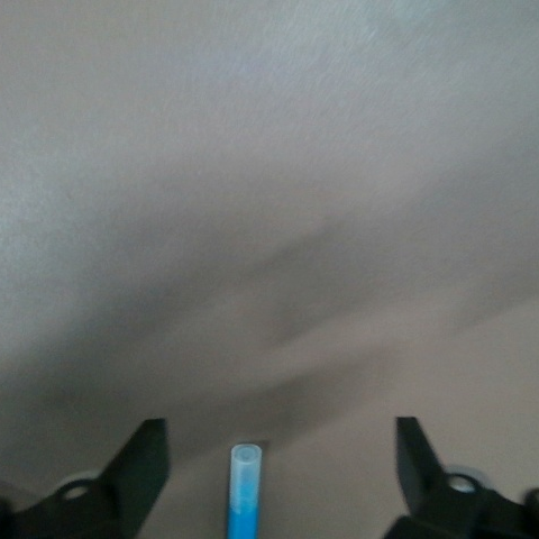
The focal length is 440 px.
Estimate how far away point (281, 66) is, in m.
0.17
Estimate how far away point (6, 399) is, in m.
0.21
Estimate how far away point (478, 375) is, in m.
0.23
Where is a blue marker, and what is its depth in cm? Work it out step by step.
Location: (246, 455)
Opposite edges: (229, 490), (258, 492)
Span in pixels = √((258 − 229)² + (492 − 490)²) = 29 px
Actual span ≈ 1.5 cm
Depth = focal length × actual span ÷ span in pixels = 440 × 1.5 ÷ 29 = 22.8 cm
